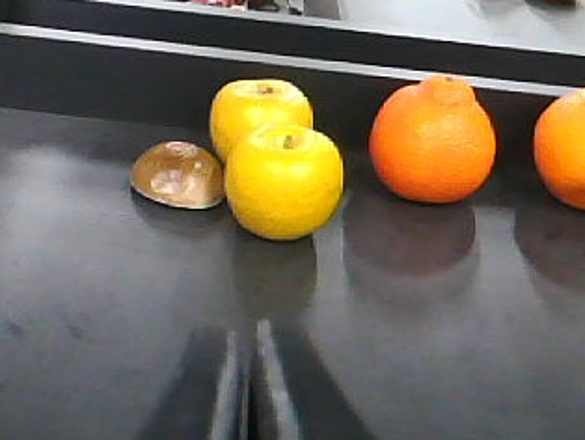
How far is pixel x=503, y=310 from me, looking through this camera? No need to be exact. Reply in plain English.

Pixel x=503, y=310 is at a depth of 628 millimetres.

How far is pixel x=95, y=345 from me, looking through this camera? No need to be exact. Reply in plain English.

Pixel x=95, y=345 is at a depth of 542 millimetres.

How far is pixel x=0, y=414 from me, looking through this camera? No need to be exact. Reply in plain English.

Pixel x=0, y=414 is at a depth of 483 millimetres.

How far is pixel x=272, y=159 from me, looking through this camera? No need to be exact. Reply in plain English.

Pixel x=272, y=159 is at a depth of 641 millimetres.

How far is pixel x=321, y=123 from me, looking through this camera? No need to be exact. Reply in plain English.

Pixel x=321, y=123 is at a depth of 806 millimetres.

How far is pixel x=423, y=304 from me, looking through this camera? No need to be exact. Reply in plain English.

Pixel x=423, y=304 is at a depth of 624 millimetres.

Taking 2000 millimetres as the threshold, is pixel x=209, y=166 beyond it from the camera? Yes or no?

No

